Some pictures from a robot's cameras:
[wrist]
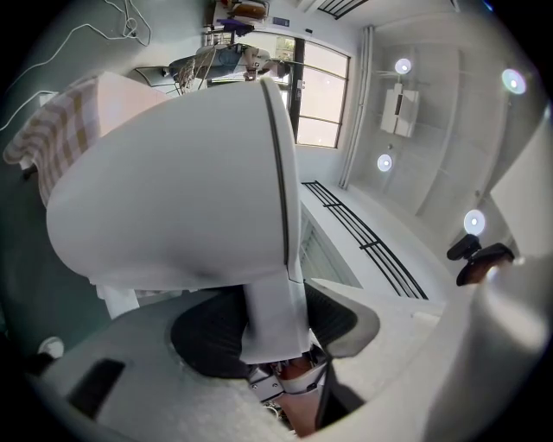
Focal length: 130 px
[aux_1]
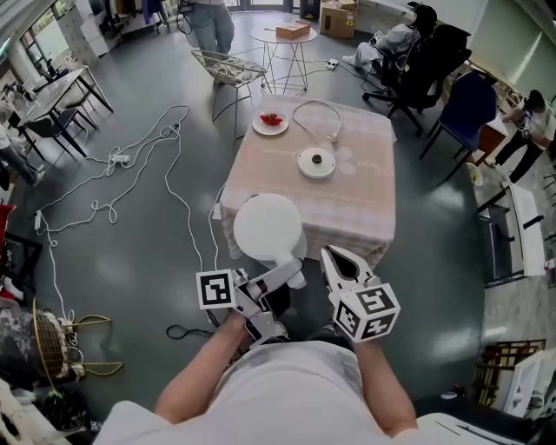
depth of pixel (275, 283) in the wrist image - 0.2 feet
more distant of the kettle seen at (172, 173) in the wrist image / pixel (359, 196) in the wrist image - Pixel (359, 196) in the wrist image
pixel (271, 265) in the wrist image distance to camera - 0.2 feet
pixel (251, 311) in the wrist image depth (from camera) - 0.2 feet
